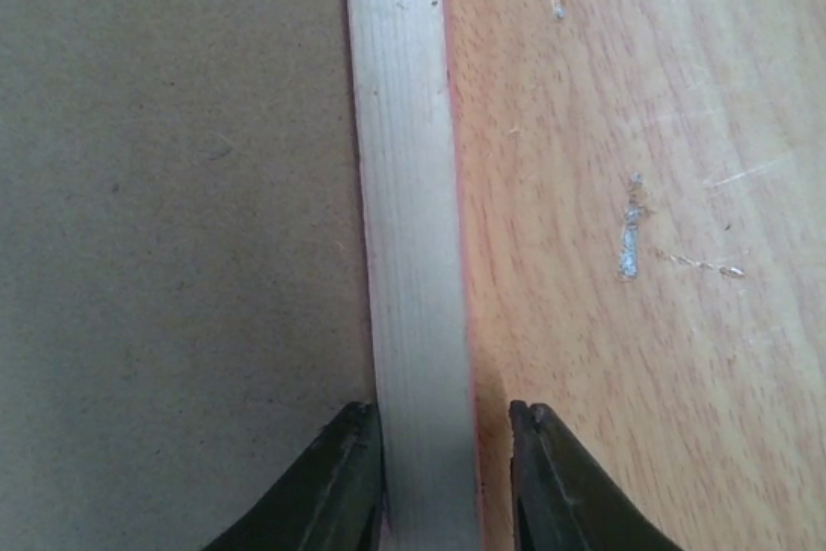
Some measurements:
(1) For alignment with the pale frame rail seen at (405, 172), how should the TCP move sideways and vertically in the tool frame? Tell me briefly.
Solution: Correction is 0.8 centimeters left and 3.6 centimeters up.
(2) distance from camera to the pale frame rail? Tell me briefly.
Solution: Close to 10.2 centimeters.
